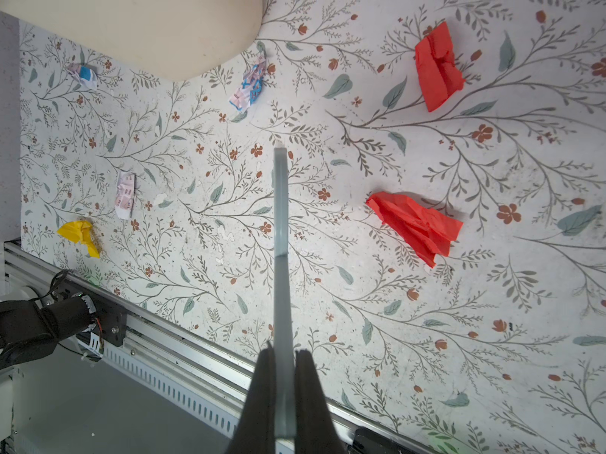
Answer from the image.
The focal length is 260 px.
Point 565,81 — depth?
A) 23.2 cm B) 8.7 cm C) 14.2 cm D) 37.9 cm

A

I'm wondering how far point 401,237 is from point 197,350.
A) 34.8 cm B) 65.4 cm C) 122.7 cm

A

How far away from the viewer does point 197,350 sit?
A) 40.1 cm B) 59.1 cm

A

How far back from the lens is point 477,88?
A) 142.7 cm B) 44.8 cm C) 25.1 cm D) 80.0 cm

C

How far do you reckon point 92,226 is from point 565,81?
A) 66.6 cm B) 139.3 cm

A

